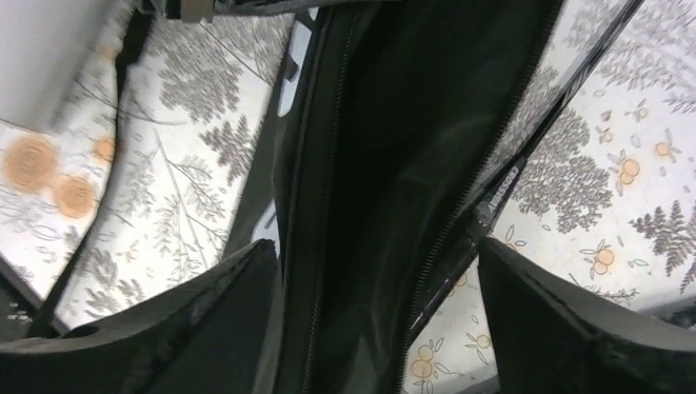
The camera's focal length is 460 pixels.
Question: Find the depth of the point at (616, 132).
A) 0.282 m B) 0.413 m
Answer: A

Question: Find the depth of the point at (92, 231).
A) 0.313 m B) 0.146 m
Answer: A

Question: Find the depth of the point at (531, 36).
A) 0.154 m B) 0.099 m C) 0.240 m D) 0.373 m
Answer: A

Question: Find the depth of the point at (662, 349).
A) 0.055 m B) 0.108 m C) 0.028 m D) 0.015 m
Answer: A

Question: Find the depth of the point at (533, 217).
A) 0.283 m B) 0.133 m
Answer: A

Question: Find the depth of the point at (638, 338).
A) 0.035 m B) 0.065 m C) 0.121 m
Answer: B

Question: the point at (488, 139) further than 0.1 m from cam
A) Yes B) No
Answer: A

